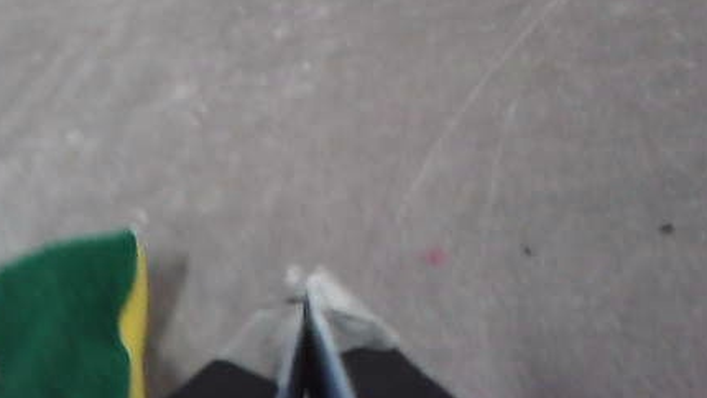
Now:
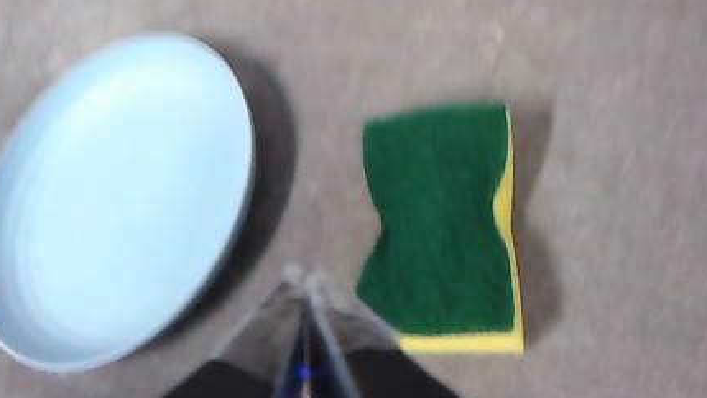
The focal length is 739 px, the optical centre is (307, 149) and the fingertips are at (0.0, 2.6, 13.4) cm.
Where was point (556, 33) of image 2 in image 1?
[192, 209]
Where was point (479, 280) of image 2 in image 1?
[94, 384]
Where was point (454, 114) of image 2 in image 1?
[83, 245]
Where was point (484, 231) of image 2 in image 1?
[106, 338]
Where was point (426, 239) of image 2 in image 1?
[41, 354]
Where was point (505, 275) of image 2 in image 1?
[124, 377]
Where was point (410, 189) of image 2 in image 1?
[30, 314]
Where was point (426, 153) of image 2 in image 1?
[50, 278]
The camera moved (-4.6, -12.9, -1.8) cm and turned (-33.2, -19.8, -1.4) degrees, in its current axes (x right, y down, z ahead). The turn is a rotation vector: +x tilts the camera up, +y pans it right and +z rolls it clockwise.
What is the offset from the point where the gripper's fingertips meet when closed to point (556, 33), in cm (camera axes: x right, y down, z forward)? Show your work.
In image 1: (192, 209)
Lens distortion: small
With the camera's turn undone = (192, 209) rotated by (33.2, 19.8, 1.4) degrees = (464, -259)
Disparity in y = -259 - 33 = -292 px
Pixels from centre = -259 - 149 = -408 px
Depth = (focal length · move down - pixels from centre · move ahead) / disparity = (739 · (-12.9) - (-408) · (-1.8)) / (-292) = (-9533.1 - 734.4) / (-292) = -10267.5 / (-292) = 35.2 cm
Right of the camera = (x - centre x) · depth / focal length = (556 - 307) · 35.2 / 739 = 11.9 cm
Down from the camera = (y - centre y) · depth / focal length = (33 - 149) · 35.2 / 739 = -5.5 cm
Offset = (right, down, depth) - fingertips = (11.9, -5.5, 35.2) - (0.0, 2.6, 13.4) = (11.9, -8.1, 21.8) cm
Would closing now pinch that exact spot? no
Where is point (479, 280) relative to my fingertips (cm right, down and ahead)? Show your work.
In image 1: (94, 384)
Lens distortion: small
With the camera's turn undone = (94, 384) rotated by (33.2, 19.8, 1.4) degrees = (363, -64)
Disparity in y = -64 - 280 = -344 px
Pixels from centre = -64 - 149 = -213 px
Depth = (focal length · move down - pixels from centre · move ahead) / disparity = (739 · (-12.9) - (-213) · (-1.8)) / (-344) = (-9533.1 - 383.4) / (-344) = -9916.5 / (-344) = 28.8 cm
Right of the camera = (x - centre x) · depth / focal length = (479 - 307) · 28.8 / 739 = 6.7 cm
Down from the camera = (y - centre y) · depth / focal length = (280 - 149) · 28.8 / 739 = 5.1 cm
Offset = (right, down, depth) - fingertips = (6.7, 5.1, 28.8) - (0.0, 2.6, 13.4) = (6.7, 2.5, 15.4) cm
Would closing now pinch that exact spot? no
